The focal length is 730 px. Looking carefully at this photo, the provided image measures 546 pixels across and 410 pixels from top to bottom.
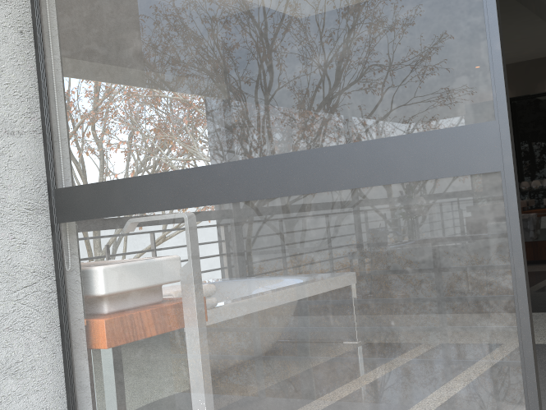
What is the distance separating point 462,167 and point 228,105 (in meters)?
1.86

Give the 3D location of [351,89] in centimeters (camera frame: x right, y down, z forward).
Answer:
(30, -44, 276)

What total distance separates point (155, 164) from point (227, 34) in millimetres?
9220

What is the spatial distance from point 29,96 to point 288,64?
4.42 feet

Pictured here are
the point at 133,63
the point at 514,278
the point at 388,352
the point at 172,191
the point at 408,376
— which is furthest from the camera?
the point at 133,63

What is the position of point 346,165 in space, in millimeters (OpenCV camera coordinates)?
(153, -82, 1500)

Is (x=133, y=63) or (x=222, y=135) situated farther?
(x=222, y=135)

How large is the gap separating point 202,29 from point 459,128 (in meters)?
2.61

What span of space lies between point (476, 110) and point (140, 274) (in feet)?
4.93

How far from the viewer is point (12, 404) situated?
6.13 feet

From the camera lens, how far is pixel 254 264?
57.1 inches

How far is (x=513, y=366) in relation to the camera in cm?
237

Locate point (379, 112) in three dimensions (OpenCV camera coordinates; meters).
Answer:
(0.37, -0.32, 2.51)

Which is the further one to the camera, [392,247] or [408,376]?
[408,376]

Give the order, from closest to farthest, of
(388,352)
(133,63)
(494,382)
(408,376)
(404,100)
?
1. (388,352)
2. (408,376)
3. (494,382)
4. (404,100)
5. (133,63)

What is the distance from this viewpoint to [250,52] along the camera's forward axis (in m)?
3.47

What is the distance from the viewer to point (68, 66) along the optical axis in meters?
3.68

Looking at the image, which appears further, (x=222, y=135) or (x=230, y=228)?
(x=222, y=135)

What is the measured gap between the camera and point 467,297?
1.65m

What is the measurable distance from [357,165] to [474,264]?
0.56 m

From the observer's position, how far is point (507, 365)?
2361 mm

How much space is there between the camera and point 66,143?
3417 millimetres

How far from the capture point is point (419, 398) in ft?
7.46
